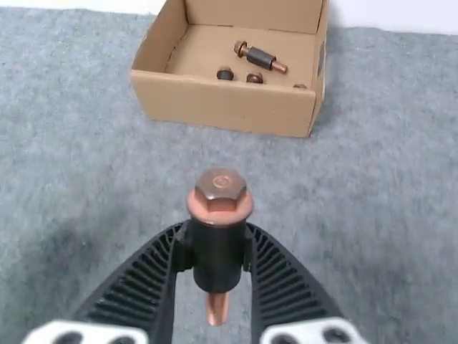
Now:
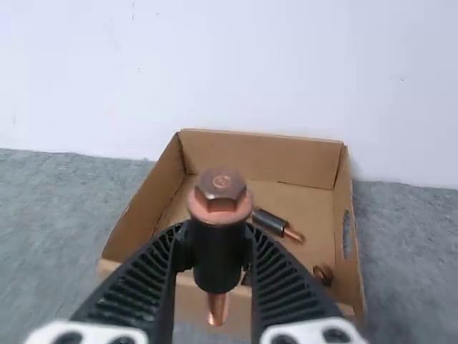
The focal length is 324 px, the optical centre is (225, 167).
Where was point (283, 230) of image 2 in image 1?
[271, 63]
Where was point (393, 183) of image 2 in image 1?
[368, 28]
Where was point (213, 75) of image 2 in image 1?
out of view
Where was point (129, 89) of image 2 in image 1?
out of view
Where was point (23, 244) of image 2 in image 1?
[59, 78]
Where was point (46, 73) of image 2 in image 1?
out of view
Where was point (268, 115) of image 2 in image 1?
out of view
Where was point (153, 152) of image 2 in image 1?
[156, 5]
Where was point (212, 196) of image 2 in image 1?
moved
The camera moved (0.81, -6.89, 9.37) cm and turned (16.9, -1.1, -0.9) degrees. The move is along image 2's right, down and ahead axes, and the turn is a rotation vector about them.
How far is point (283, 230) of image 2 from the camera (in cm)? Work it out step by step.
Same point in image 1: (271, 63)
Lens distortion: small
Corrected for the turn = (271, 63) rotated by (-16.9, 1.1, 0.9) degrees = (276, 163)
Disparity in y = 163 − 230 = -67 px
Pixels from centre = 163 − 167 = -4 px
Depth = (focal length × move down − pixels from centre × move ahead) ÷ disparity = (324 × (-6.89) − (-4) × 9.37) ÷ (-67) = (-2232.36 − (-37.48)) ÷ (-67) = -2194.88 ÷ (-67) = 32.8 cm
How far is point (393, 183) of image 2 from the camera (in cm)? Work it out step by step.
Same point in image 1: (368, 28)
Lens distortion: small
Corrected for the turn = (368, 28) rotated by (-16.9, 1.1, 0.9) degrees = (366, 133)
Disparity in y = 133 − 183 = -50 px
Pixels from centre = 133 − 167 = -34 px
Depth = (focal length × move down − pixels from centre × move ahead) ÷ disparity = (324 × (-6.89) − (-34) × 9.37) ÷ (-50) = (-2232.36 − (-318.58)) ÷ (-50) = -1913.78 ÷ (-50) = 38.3 cm
